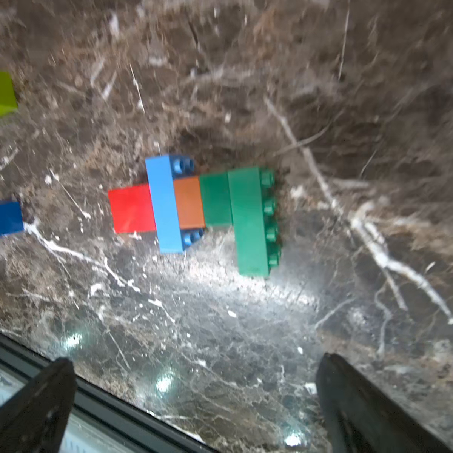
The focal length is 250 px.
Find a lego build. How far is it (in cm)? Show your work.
Pixel: (190, 204)
Endpoints: (109, 200), (277, 225)
Apparent size = √((277 - 109)² + (225 - 200)²) = 170 px
Physical size ≈ 12.4 cm
Depth = focal length × physical size / apparent size = 250 × 12.4 / 170 = 18.2 cm
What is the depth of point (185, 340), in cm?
23.7
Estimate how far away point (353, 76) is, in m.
0.149
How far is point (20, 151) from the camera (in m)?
0.269
